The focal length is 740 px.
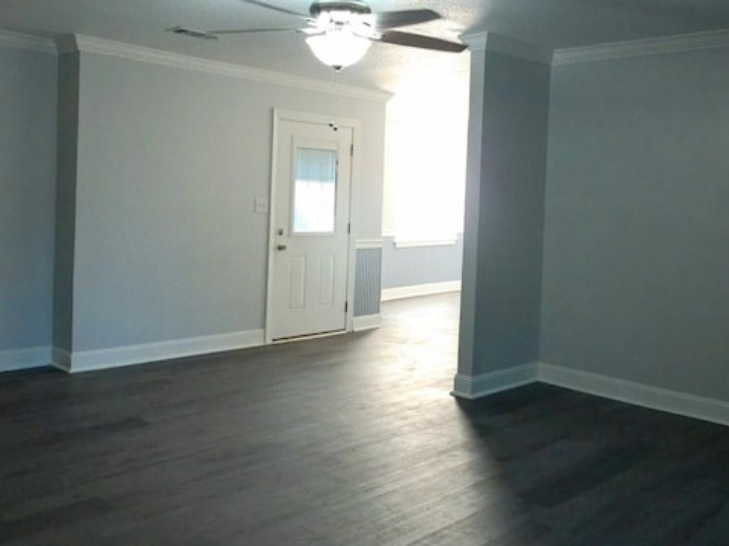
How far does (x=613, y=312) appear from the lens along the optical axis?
16.9 feet

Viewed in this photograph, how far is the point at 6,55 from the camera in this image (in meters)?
5.22

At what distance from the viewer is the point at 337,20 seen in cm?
318

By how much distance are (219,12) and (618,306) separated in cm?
325

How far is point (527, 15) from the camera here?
4235 millimetres

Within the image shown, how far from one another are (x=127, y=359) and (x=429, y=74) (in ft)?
10.9

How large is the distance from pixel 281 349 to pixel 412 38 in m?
3.59

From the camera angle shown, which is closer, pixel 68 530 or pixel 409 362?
pixel 68 530

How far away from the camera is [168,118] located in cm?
575

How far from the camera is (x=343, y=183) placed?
7160 millimetres

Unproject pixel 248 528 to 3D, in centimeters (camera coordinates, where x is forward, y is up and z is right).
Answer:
(306, -104, -47)

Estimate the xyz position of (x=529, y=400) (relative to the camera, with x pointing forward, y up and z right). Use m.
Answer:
(5.06, -0.87, 1.13)

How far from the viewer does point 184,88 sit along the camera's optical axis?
19.1 ft

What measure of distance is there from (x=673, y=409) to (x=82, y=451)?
3619 millimetres

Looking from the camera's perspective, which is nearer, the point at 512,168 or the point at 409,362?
the point at 512,168

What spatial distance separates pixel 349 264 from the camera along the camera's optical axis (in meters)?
7.31

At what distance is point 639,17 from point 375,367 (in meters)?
3.21

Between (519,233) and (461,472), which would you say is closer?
(461,472)

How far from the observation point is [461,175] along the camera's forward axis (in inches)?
425

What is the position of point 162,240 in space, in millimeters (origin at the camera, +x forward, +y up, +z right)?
(5822, 255, -1573)

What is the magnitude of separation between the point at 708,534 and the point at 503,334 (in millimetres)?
2314

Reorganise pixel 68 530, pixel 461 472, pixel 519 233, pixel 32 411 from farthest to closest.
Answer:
1. pixel 519 233
2. pixel 32 411
3. pixel 461 472
4. pixel 68 530

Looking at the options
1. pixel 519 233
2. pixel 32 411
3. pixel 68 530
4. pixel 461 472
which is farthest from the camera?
pixel 519 233
